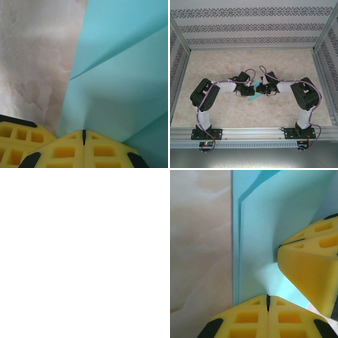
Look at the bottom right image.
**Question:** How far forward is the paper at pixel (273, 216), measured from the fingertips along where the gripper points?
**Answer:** 0.5 in.

